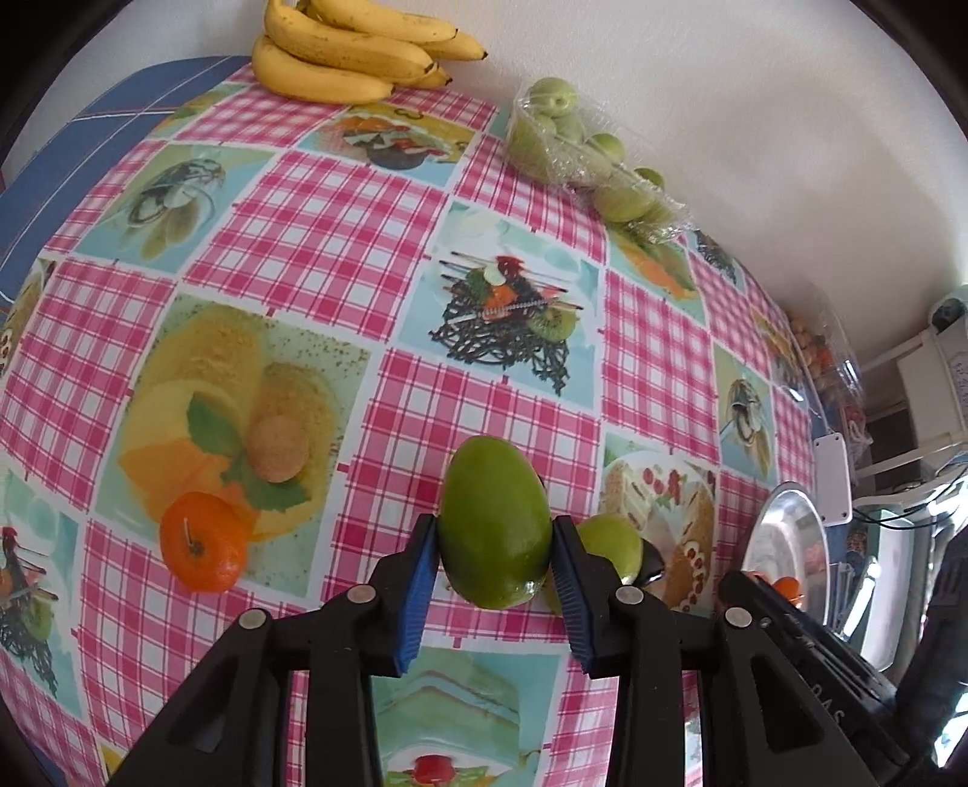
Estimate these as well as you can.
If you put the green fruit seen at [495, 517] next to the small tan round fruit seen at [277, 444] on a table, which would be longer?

green fruit

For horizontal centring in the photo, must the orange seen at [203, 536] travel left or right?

right

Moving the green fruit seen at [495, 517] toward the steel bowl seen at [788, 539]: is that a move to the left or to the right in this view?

right

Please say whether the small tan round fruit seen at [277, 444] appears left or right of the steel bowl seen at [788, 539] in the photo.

left

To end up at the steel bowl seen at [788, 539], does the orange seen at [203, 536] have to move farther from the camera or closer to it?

farther

